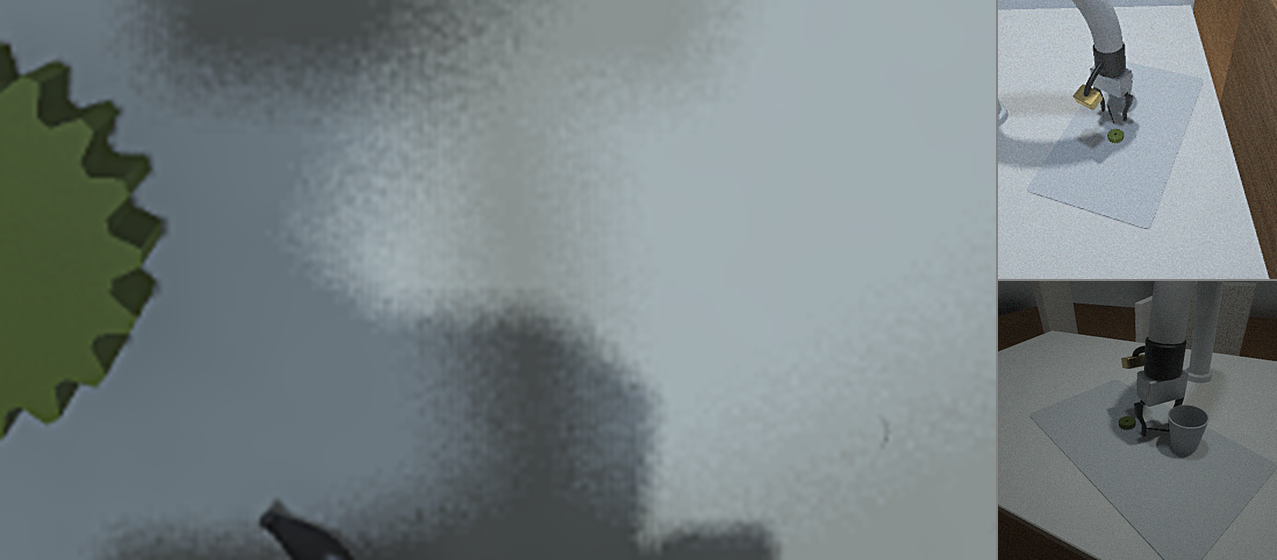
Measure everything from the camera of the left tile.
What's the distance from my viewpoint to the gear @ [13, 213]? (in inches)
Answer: The z-distance from the camera to the gear @ [13, 213] is 4.5 inches.
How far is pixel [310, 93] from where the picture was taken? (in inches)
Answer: The camera is separated from pixel [310, 93] by 5.0 inches.
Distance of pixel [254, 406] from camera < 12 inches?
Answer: yes
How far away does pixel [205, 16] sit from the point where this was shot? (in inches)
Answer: The distance between the lens and pixel [205, 16] is 4.9 inches.
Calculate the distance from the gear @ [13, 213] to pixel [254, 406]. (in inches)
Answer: The Euclidean distance from the gear @ [13, 213] to pixel [254, 406] measures 1.5 inches.
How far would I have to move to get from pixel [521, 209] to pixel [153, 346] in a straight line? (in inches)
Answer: The estimated distance from pixel [153, 346] to pixel [521, 209] is 1.8 inches.
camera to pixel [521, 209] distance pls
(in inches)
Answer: Measured from the camera, pixel [521, 209] is 5.3 inches away.
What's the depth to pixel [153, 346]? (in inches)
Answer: From where the picture was taken, pixel [153, 346] is about 5.3 inches away.
